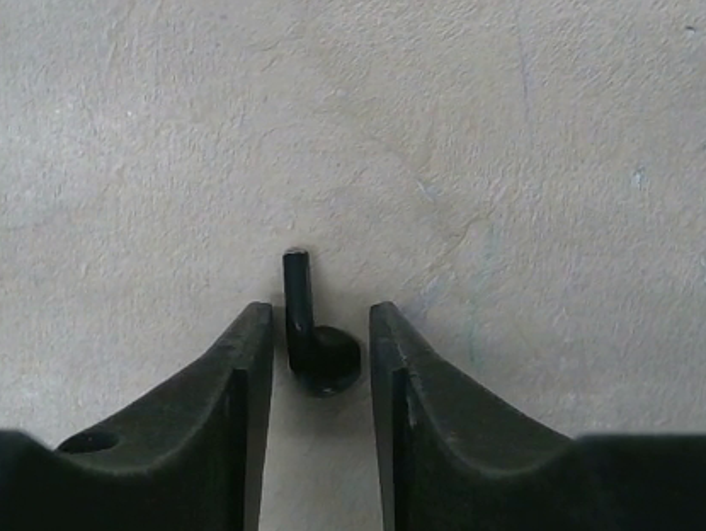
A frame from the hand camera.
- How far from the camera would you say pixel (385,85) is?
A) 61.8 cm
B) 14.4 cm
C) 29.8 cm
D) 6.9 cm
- B)
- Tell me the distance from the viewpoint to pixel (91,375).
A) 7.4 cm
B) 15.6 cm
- B)
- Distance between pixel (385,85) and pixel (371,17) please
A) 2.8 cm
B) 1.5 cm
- B)
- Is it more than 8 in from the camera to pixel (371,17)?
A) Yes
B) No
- B)
